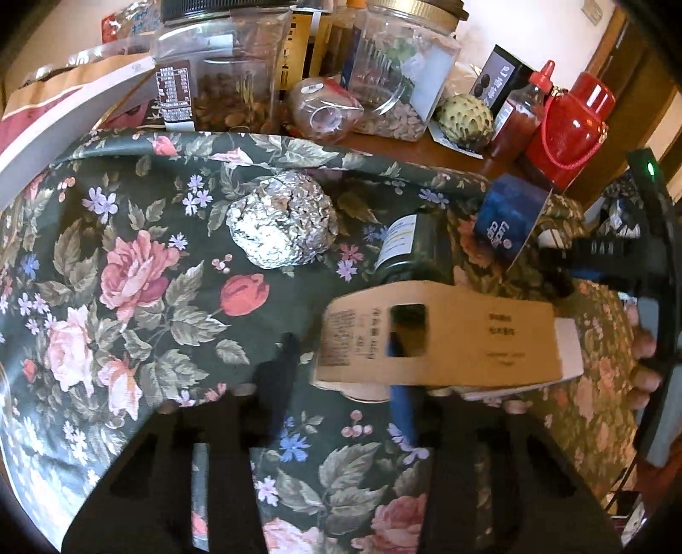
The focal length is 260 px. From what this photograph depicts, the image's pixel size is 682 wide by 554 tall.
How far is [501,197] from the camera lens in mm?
153

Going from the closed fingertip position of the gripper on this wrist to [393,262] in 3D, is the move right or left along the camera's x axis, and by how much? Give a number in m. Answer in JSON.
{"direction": "right", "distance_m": 0.024}

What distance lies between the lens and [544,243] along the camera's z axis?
20.1 cm

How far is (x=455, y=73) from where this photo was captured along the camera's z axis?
327 millimetres

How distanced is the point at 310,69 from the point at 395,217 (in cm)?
18.8

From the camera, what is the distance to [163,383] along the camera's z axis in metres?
0.103

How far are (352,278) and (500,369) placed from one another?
95 mm

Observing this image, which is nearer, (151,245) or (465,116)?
(151,245)

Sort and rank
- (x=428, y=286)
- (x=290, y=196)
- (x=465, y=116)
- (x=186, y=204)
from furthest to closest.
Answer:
(x=465, y=116) → (x=186, y=204) → (x=290, y=196) → (x=428, y=286)

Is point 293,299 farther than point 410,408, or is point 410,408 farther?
point 293,299

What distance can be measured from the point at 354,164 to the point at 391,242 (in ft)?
0.187

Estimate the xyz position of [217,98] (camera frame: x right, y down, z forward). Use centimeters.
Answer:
(-8.1, -11.6, 12.9)

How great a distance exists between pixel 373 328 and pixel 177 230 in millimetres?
136

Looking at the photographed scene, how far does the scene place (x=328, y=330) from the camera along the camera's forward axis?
4.68 inches

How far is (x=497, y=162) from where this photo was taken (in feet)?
0.921

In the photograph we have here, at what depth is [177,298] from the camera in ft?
0.414

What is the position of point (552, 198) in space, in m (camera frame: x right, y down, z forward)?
(0.279, -0.101, 0.252)

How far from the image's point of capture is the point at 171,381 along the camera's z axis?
105 millimetres

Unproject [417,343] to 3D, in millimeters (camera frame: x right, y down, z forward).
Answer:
(29, 26, 94)

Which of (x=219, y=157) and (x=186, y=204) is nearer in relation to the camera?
(x=219, y=157)

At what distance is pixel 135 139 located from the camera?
105mm

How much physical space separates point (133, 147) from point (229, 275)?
0.104 meters

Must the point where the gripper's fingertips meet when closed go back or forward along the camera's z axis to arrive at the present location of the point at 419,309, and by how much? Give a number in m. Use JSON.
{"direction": "back", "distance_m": 0.032}

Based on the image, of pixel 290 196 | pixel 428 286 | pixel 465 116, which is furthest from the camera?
pixel 465 116

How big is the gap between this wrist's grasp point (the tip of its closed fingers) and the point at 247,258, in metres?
0.072

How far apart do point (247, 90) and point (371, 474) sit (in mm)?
247

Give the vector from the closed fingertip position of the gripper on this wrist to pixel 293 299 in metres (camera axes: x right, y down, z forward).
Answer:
(-0.025, -0.022, 0.009)
